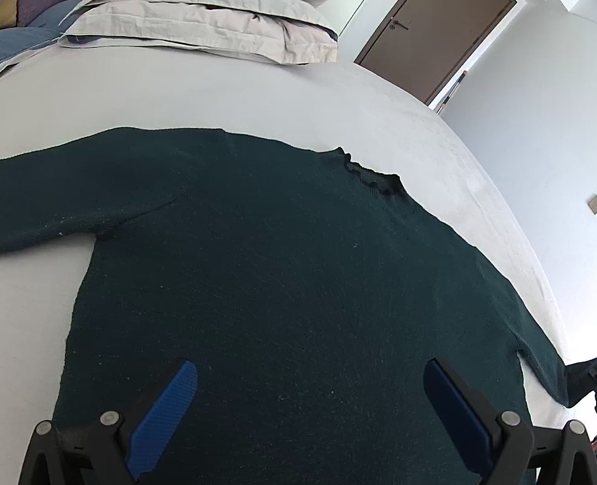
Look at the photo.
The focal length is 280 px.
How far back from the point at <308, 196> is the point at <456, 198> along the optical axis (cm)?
24.3cm
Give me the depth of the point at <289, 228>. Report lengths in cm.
23.2cm
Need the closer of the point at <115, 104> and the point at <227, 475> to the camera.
the point at <227, 475>
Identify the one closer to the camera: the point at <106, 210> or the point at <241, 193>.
the point at <106, 210>
